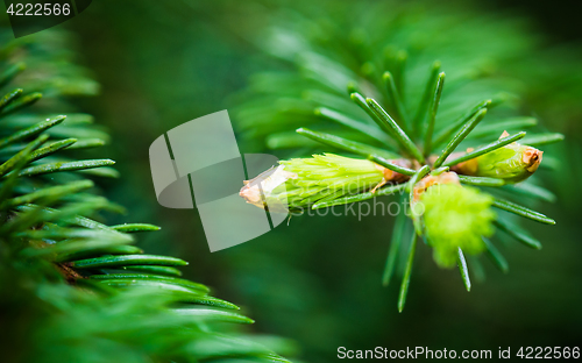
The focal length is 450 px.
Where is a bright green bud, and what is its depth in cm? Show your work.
Location: (312, 180)
Endpoints: (240, 193), (384, 169)
Apparent span = √((384 − 240)² + (193 − 169)²) = 146 px
True span ≈ 2.2 cm
Depth = focal length × true span / apparent span = 450 × 2.2 / 146 = 6.8 cm
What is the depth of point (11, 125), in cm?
8.1
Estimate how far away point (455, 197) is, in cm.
5.5
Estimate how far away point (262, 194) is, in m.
0.067
